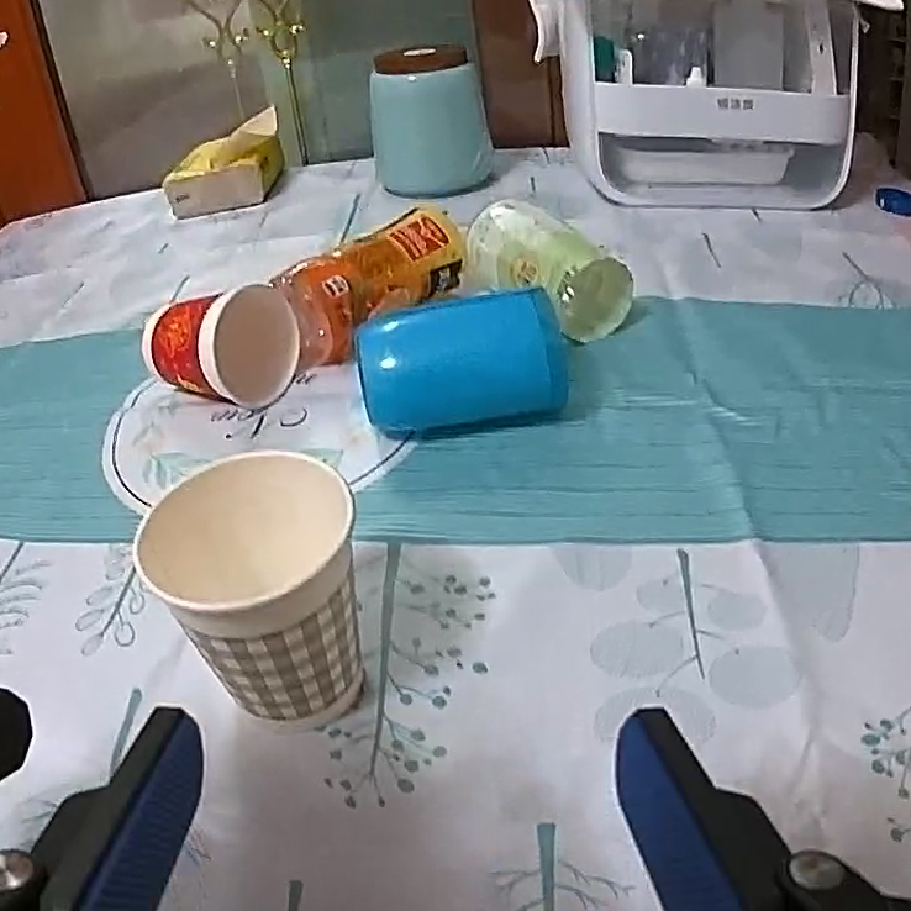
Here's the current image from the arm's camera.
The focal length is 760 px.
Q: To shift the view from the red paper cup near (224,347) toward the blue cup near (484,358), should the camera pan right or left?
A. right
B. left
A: A
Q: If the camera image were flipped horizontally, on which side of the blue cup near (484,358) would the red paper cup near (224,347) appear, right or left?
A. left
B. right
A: B
